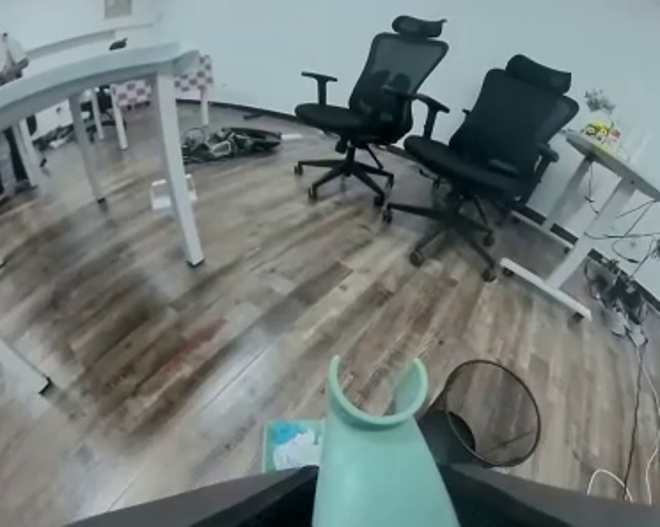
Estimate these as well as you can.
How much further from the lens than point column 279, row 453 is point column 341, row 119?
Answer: About 87.2 cm.
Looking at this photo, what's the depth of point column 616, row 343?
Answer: About 95.7 cm.
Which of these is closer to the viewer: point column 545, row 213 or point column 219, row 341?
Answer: Point column 219, row 341.
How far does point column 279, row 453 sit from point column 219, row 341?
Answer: About 39.9 cm.
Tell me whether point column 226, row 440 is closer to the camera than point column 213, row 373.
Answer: Yes.
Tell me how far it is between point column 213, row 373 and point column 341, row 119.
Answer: About 132.6 cm.
